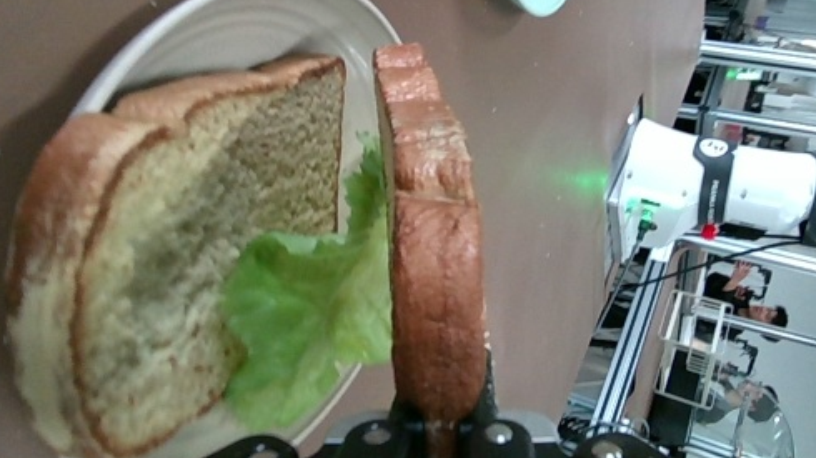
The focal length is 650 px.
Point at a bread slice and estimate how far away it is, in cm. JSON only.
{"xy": [145, 195], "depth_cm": 17.3}
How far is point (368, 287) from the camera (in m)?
0.233
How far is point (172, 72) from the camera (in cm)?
20.6
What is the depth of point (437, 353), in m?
0.123
